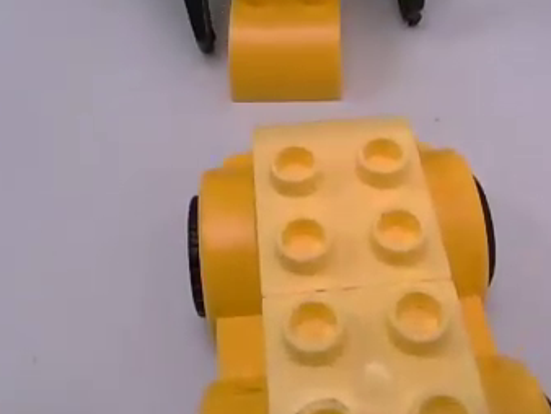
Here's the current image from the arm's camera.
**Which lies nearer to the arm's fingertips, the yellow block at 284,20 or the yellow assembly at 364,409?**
yellow assembly

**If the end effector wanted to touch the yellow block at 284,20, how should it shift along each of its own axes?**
right 0.1 cm, up 2.7 cm, forward 10.8 cm

